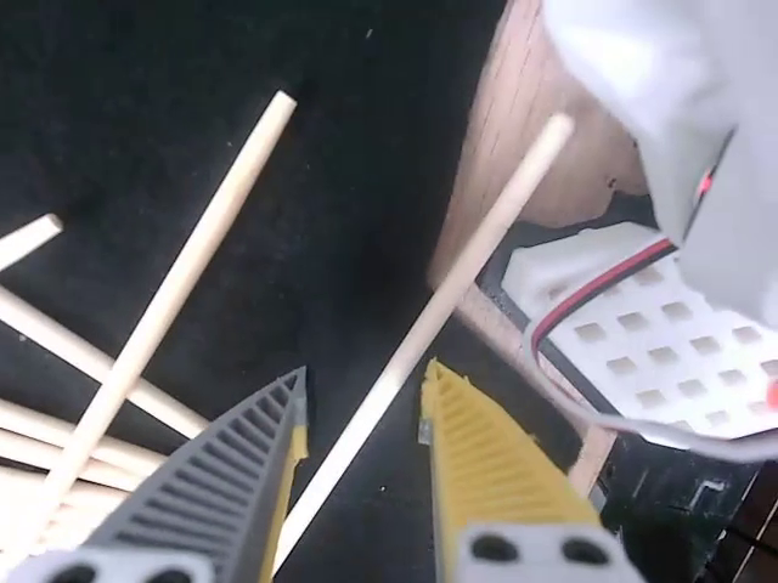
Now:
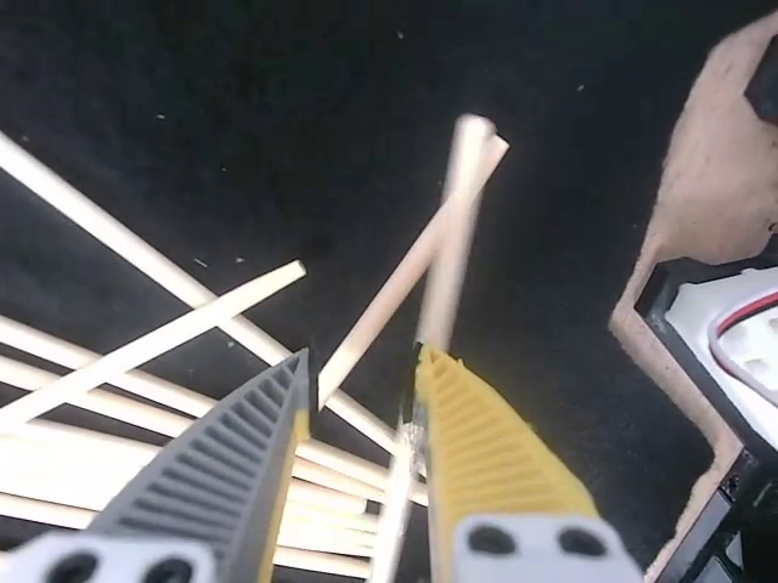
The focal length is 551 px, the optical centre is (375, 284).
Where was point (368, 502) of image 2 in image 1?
hidden
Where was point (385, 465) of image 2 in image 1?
hidden
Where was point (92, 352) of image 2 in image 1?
out of view
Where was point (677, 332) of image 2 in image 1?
[519, 304]
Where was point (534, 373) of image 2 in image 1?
[374, 356]
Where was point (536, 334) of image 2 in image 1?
[371, 312]
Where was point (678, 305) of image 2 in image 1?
[514, 273]
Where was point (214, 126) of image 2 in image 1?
out of view
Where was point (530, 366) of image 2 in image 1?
[369, 348]
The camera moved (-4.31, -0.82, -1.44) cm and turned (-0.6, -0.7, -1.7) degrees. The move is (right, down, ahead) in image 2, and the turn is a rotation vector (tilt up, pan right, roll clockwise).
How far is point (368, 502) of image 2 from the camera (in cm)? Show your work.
Match in image 1: hidden, so can't triangulate
Depth by eye ≈ 16.6 cm
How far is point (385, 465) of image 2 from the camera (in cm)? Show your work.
Match in image 1: hidden, so can't triangulate
Depth by eye ≈ 16.3 cm
